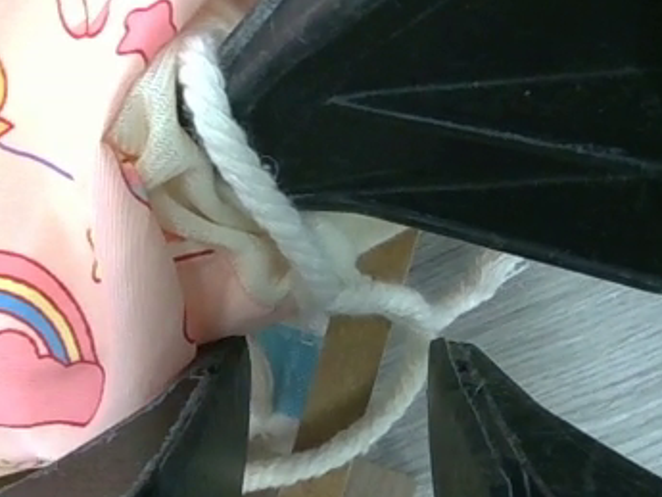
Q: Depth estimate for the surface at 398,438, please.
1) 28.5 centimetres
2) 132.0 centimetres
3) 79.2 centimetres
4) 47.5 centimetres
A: 1
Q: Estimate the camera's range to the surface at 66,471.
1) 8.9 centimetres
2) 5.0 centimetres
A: 1
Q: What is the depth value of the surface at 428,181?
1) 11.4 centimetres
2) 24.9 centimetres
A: 1
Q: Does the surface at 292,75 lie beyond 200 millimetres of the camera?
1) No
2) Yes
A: 1
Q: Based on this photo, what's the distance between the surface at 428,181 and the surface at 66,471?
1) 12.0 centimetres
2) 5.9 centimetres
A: 2
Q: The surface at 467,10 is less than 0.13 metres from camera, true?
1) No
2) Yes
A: 2
